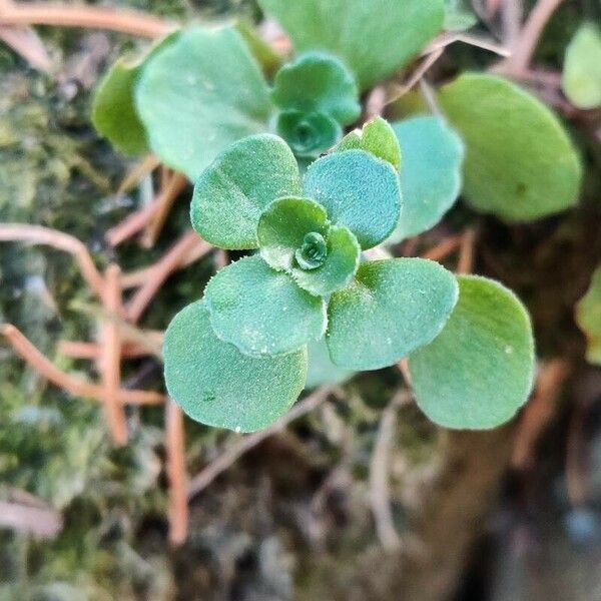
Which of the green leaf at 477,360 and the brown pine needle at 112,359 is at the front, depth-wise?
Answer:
The green leaf
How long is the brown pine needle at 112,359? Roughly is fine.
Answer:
Approx. 2 centimetres
